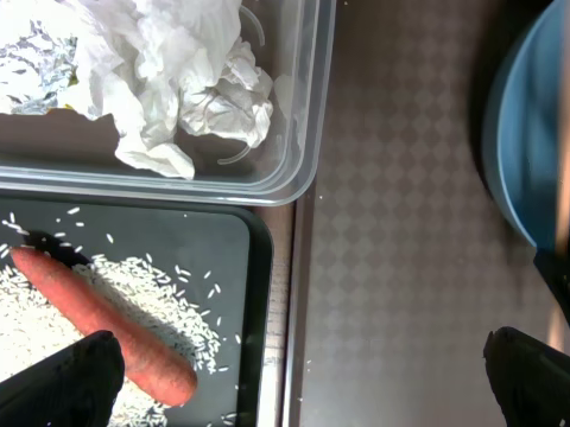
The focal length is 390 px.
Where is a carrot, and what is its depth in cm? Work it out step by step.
Position in the image: (159, 369)
Edges: (10, 256), (192, 396)
Span in the image = sqrt((192 - 10)^2 + (396 - 256)^2) = 230 px
Actual span: about 13.1 cm
Distance from the camera = focal length * actual span / span in the image = 390 * 13.1 / 230 = 22.2 cm
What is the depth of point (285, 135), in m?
0.180
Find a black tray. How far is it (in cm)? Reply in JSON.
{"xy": [207, 237], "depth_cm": 24.8}
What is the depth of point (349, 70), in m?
0.254
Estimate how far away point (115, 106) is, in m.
0.182
